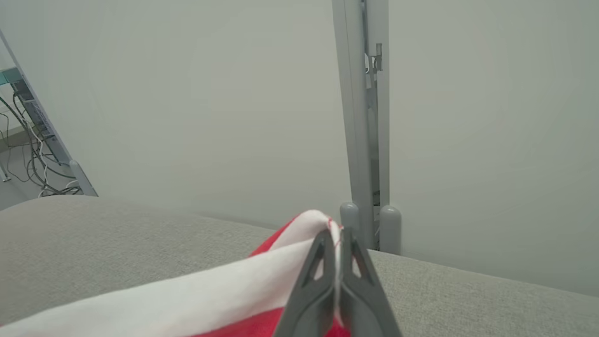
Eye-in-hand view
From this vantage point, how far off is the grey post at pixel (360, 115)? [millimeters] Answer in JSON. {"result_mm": 499}
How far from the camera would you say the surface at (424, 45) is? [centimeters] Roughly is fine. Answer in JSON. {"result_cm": 41}
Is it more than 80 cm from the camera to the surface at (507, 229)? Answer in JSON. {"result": false}
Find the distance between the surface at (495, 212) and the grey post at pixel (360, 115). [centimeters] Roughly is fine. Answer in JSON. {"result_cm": 26}
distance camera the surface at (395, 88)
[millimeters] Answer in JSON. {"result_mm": 454}
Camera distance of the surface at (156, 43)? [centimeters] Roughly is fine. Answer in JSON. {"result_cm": 64}
